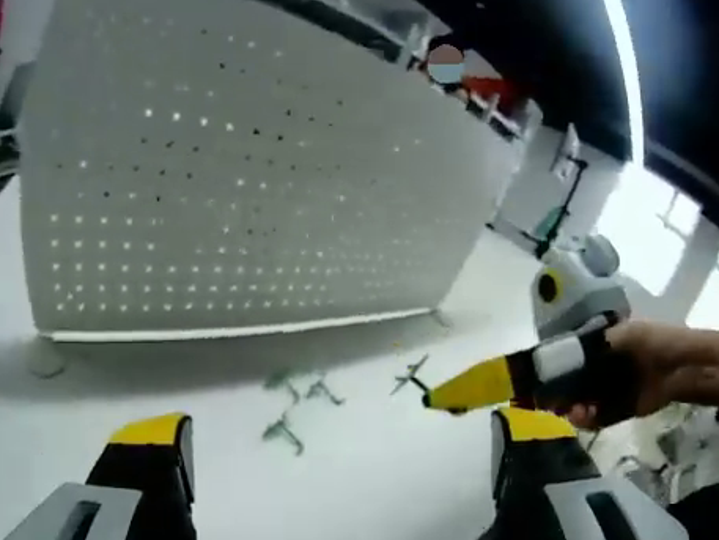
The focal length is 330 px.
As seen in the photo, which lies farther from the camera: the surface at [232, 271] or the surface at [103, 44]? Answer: the surface at [232, 271]
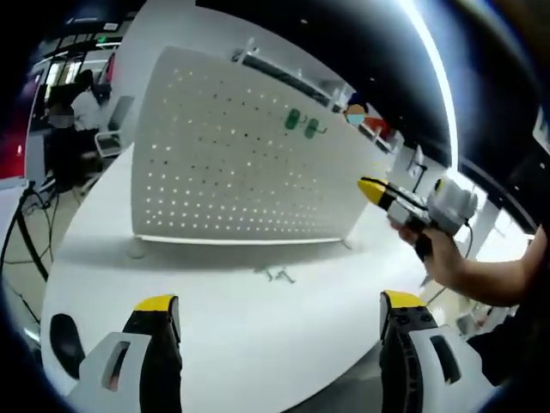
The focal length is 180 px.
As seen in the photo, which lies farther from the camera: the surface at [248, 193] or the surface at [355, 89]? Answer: the surface at [355, 89]
